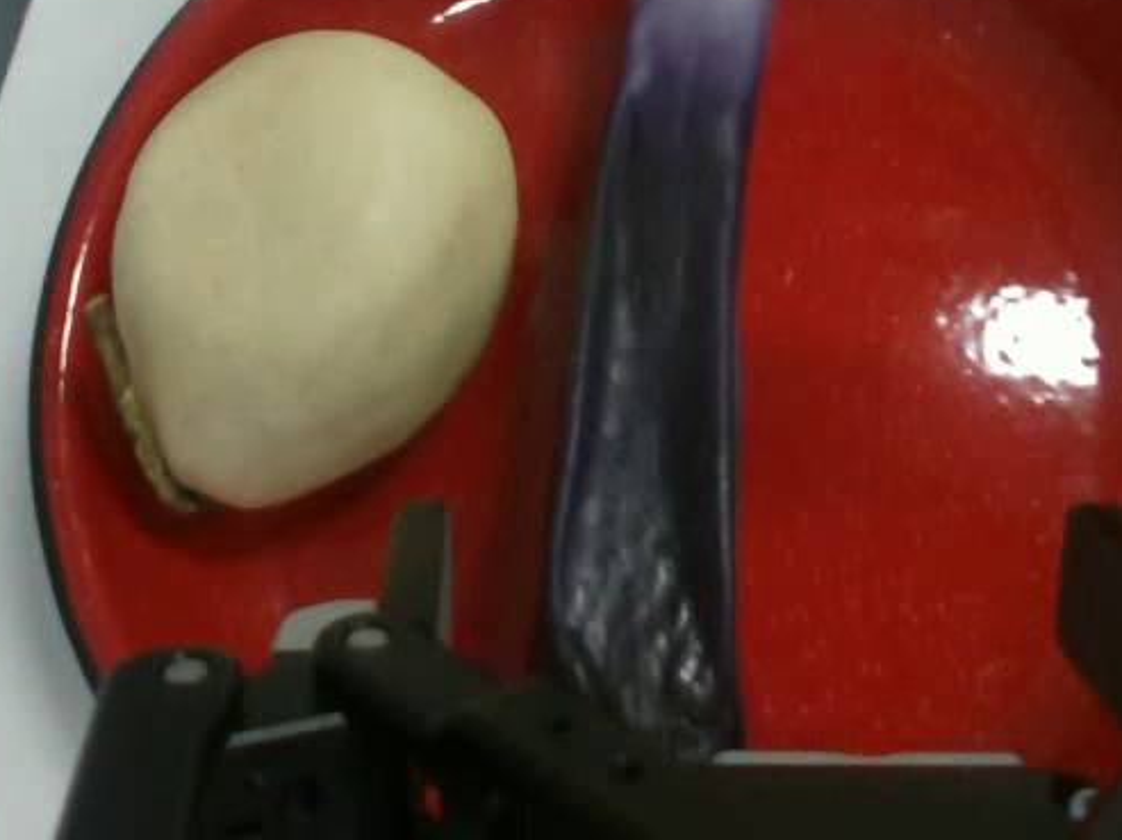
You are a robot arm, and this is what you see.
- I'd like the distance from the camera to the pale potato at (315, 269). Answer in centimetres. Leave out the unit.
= 24.0
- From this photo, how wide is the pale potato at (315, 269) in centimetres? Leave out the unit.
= 7.3
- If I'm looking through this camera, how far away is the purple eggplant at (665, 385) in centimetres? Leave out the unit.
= 25.0
